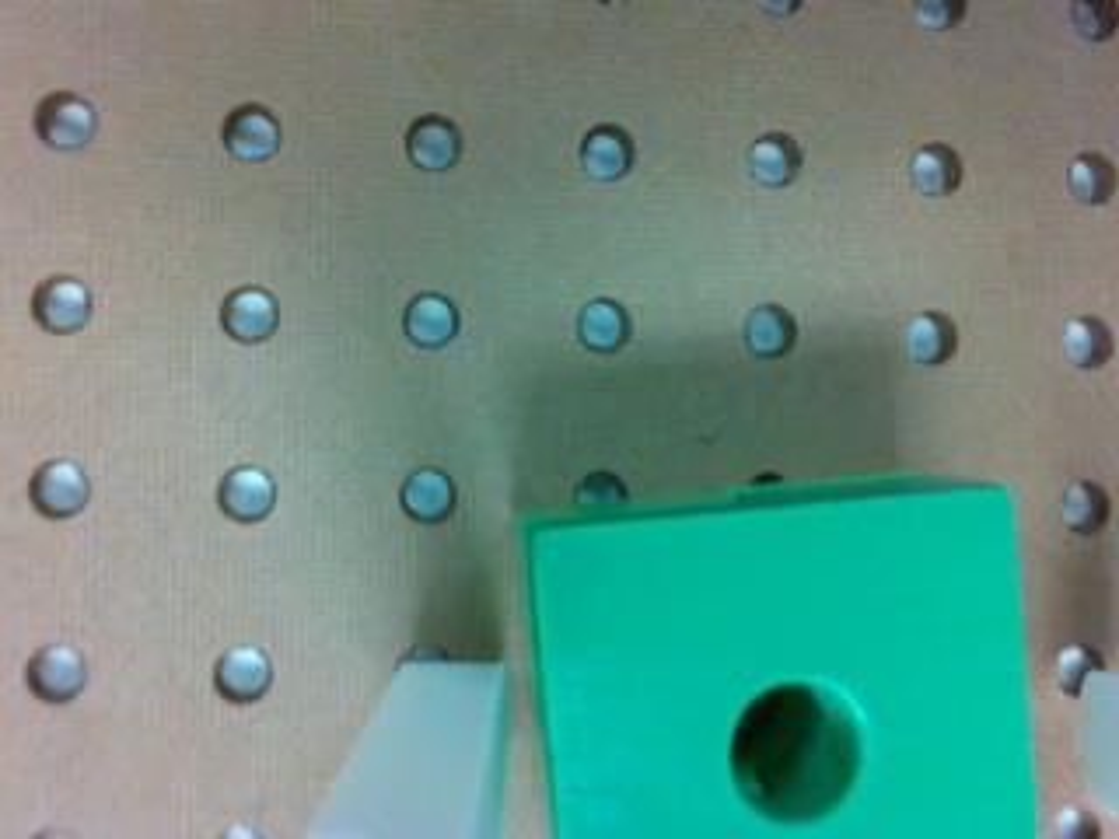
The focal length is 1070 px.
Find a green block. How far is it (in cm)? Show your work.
Position in the image: (771, 662)
Edge pixels: (536, 687), (1021, 653)
Size in the image = √((1021 - 536)² + (687 - 653)²) = 486 px
True size ≈ 6.0 cm
Distance = focal length · true size / size in the image = 1070 · 6.0 / 486 = 13.2 cm
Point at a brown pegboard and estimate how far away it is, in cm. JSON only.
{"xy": [148, 582], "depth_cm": 15.1}
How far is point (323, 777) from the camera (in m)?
0.15
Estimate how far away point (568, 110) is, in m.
0.16
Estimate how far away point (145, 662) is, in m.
0.15
